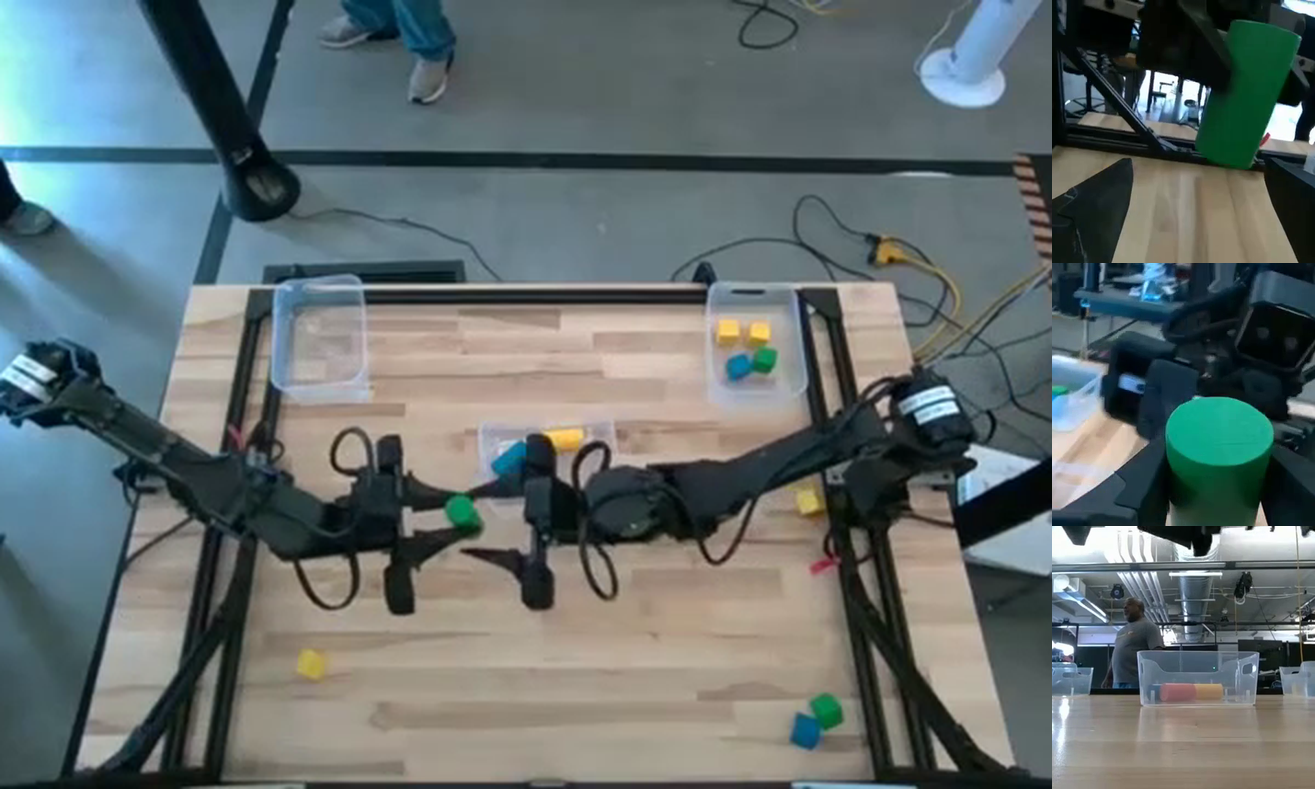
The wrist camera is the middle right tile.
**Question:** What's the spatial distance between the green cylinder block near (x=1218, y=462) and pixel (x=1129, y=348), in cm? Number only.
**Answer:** 11.7

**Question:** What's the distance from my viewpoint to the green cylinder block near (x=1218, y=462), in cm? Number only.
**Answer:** 7.8

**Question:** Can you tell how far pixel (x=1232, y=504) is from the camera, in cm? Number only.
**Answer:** 8.5

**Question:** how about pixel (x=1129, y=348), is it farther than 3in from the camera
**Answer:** Yes

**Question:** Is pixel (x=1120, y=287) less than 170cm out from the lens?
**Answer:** Yes

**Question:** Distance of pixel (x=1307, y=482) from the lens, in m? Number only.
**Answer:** 0.069

